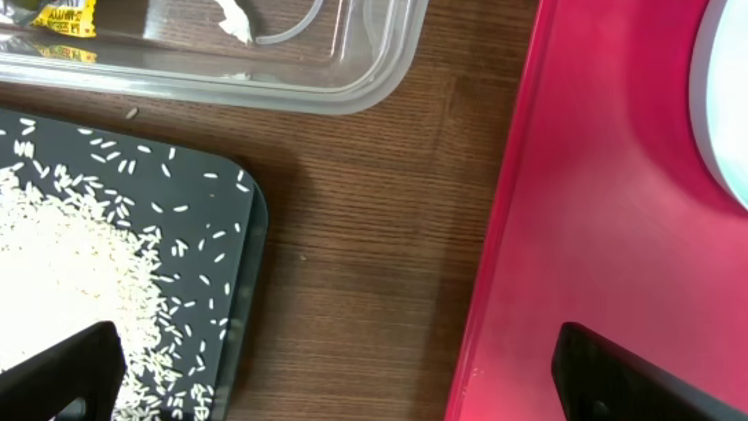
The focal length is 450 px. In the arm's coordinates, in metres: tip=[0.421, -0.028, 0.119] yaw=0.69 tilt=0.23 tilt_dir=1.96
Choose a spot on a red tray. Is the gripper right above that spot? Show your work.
Red tray: pixel (630, 253)
Going straight down, the gripper lands at: (321, 195)
Offset right in the picture ≈ 0.168 m
Offset up in the picture ≈ -0.034 m
Picture right, in the arm's axes = (cos(yaw), sin(yaw)) = (cos(0.69), sin(0.69)) = (0.771, 0.637)
Picture up, in the arm's axes = (-sin(yaw), cos(yaw)) = (-0.637, 0.771)
Move = offset right · picture right + offset up · picture up = 0.168 · (0.771, 0.637) + (-0.034) · (-0.637, 0.771) = (0.151, 0.081) m
Target = tip + move = (0.421, -0.028) + (0.151, 0.081) = (0.572, 0.053) m
Distance to move = √(0.151² + 0.081²) = 0.171 m
Lined up (within 0.02 m)? 0.171 ≥ 0.02, so no
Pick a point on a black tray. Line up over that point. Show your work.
Black tray: pixel (226, 198)
Going straight down, the gripper lands at: (321, 195)
Offset right in the picture ≈ -0.046 m
Offset up in the picture ≈ 0.001 m
Picture right, in the arm's axes = (cos(yaw), sin(yaw)) = (cos(0.69), sin(0.69)) = (0.771, 0.637)
Picture up, in the arm's axes = (-sin(yaw), cos(yaw)) = (-0.637, 0.771)
Move = offset right · picture right + offset up · picture up = -0.046 · (0.771, 0.637) + 0.001 · (-0.637, 0.771) = (-0.036, -0.029) m
Target = tip + move = (0.421, -0.028) + (-0.036, -0.029) = (0.385, -0.057) m
Distance to move = √((-0.036)² + (-0.029)²) = 0.046 m
Lined up already (within 0.02 m)? 0.046 ≥ 0.02, so no
